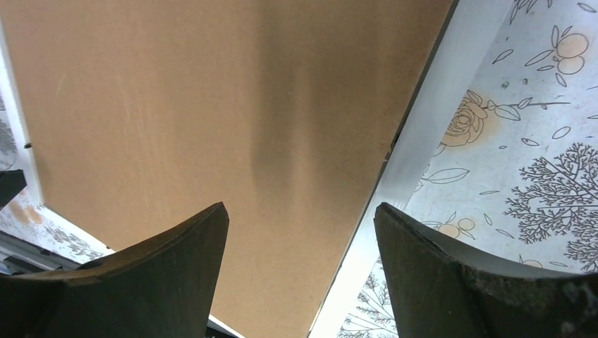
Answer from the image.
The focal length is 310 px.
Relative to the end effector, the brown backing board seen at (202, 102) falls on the left.
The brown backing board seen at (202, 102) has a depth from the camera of 0.175 metres.
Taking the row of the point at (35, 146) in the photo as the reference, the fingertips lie below it.
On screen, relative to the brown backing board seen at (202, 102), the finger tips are lower.
